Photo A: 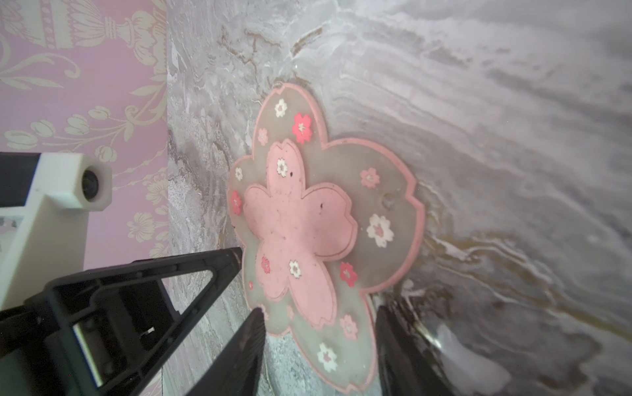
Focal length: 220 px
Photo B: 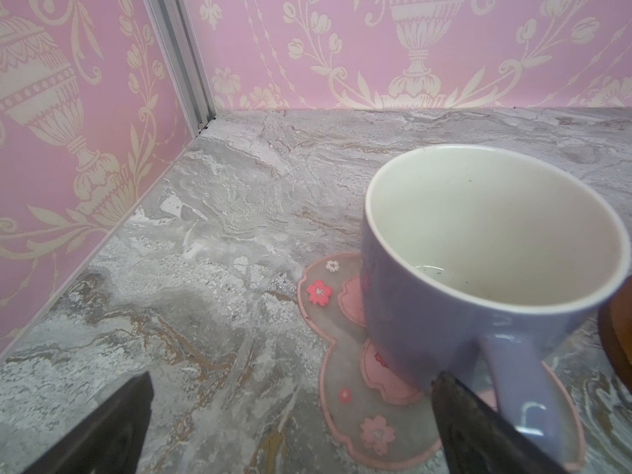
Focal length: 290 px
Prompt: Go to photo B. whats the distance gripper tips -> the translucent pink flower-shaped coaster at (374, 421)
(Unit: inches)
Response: 3.0 inches

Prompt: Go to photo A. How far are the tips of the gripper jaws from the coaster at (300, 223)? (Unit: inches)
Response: 1.9 inches

